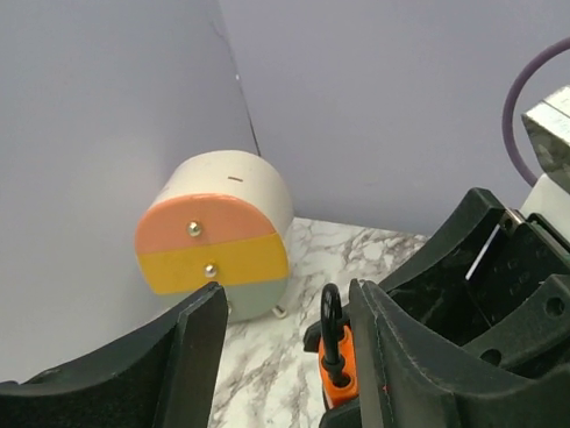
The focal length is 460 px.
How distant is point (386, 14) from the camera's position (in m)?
0.74

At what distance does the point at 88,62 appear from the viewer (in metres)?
0.69

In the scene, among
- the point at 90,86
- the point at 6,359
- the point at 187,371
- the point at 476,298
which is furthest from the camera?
the point at 90,86

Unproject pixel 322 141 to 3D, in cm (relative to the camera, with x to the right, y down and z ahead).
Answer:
(7.9, -14.9, 94.3)

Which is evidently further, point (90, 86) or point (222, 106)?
point (222, 106)

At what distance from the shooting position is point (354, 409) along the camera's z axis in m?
0.20

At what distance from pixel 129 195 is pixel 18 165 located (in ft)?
0.60

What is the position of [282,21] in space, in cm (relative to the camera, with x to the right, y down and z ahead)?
(-0.4, -35.2, 84.9)

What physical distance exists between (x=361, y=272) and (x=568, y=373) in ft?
2.61

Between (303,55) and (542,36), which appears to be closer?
(542,36)

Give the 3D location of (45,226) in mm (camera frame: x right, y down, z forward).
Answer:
(-337, 18, 658)

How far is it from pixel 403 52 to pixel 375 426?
2.475 feet

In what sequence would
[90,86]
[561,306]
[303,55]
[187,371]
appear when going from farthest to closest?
[303,55] > [90,86] > [561,306] > [187,371]

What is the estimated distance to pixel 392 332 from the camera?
0.10m

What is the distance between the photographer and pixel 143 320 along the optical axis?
0.82 meters

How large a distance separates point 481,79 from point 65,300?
72.8cm

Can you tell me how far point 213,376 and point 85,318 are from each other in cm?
67.7

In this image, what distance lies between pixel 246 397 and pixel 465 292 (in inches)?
18.84

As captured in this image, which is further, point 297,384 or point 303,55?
point 303,55

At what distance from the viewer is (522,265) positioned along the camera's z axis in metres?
0.20

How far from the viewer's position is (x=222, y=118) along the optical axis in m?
0.94

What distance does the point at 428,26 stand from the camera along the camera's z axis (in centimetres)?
71.7

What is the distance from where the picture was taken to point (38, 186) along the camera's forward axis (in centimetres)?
64.4
